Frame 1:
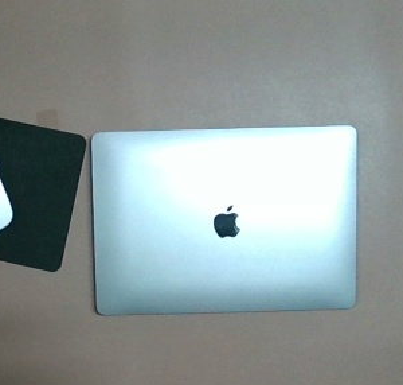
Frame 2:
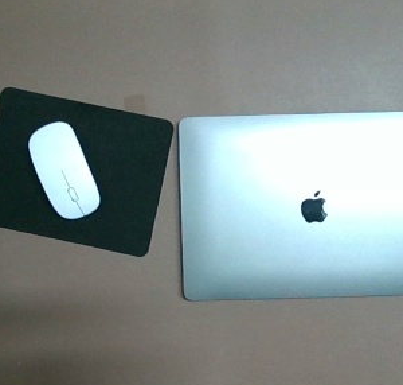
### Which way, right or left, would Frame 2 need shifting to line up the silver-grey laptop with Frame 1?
left

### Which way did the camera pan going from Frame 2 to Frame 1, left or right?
right

